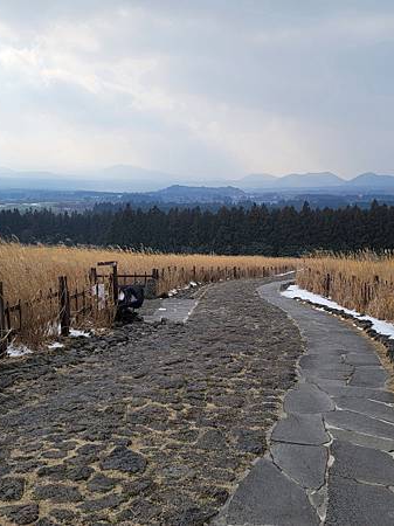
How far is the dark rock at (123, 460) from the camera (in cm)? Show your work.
Endpoints: (103, 458), (146, 466)
Physical size ≈ 28.5 cm
Size in the image = √((146 − 103)² + (466 − 458)²) = 44 px
Focal length ≈ 470 px
Distance = focal length × physical size ÷ size in the image = 470 × 28.5 ÷ 44 = 304.4 cm
